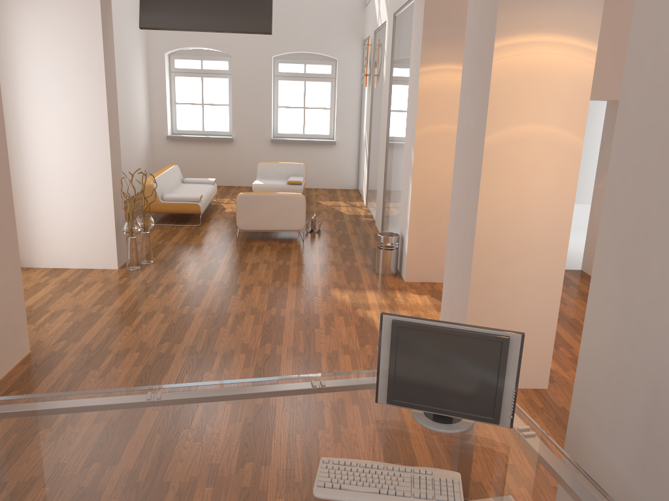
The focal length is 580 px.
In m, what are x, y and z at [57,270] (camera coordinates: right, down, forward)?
(-3.00, 0.22, 6.28)

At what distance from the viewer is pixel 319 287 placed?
6.04 meters

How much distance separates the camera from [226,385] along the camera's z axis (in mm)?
2456

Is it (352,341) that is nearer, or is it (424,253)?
(352,341)

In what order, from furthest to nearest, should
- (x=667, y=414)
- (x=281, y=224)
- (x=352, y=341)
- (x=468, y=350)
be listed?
(x=281, y=224) > (x=352, y=341) > (x=468, y=350) > (x=667, y=414)

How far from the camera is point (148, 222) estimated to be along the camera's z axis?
6480 mm

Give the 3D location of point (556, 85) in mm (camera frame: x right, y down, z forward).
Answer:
(1354, -1007, 3536)

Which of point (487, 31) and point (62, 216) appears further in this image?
point (62, 216)

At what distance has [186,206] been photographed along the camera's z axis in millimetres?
8425

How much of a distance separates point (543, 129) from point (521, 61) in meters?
0.44

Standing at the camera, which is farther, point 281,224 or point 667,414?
point 281,224

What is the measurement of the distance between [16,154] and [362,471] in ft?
18.4

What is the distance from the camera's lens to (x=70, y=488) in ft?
5.91

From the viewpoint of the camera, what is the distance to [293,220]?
7.70m

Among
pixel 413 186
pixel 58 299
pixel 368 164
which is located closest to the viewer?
pixel 58 299

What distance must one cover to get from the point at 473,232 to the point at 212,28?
12.8 feet

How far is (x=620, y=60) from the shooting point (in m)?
5.80

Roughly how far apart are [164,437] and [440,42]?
15.7 feet

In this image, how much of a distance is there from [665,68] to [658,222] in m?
0.48

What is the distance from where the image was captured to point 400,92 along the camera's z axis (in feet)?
22.9

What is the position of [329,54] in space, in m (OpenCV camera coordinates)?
(-0.10, -3.91, 11.54)

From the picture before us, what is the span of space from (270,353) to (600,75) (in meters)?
4.30

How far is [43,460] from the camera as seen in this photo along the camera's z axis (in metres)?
1.93
